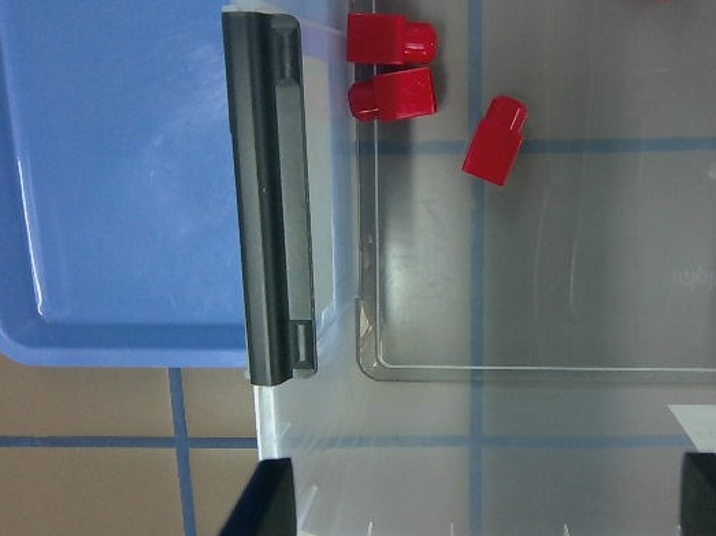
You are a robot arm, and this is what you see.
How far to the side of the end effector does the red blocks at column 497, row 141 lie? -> Right by 1.1 in.
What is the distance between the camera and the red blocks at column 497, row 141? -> 16.5 in.
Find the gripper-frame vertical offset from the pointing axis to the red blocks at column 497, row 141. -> Up by 3.7 in.
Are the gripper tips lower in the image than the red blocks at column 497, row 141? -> Yes.
